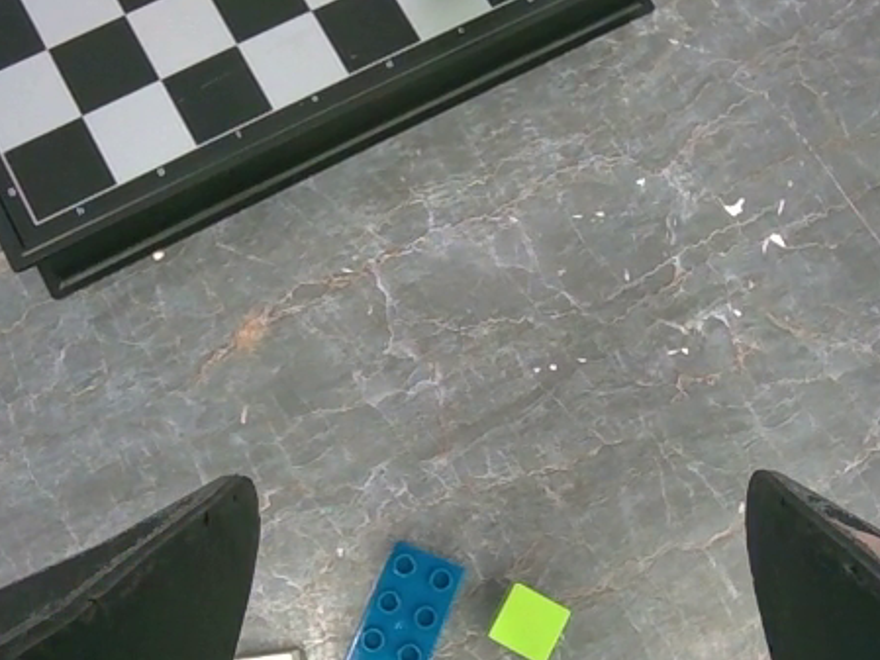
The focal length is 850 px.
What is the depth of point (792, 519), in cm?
12.5
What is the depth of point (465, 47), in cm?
37.1
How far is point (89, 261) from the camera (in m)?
0.365
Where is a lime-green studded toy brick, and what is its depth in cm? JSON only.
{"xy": [528, 629], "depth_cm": 33.1}
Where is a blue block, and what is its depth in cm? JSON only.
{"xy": [418, 582], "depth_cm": 34.6}
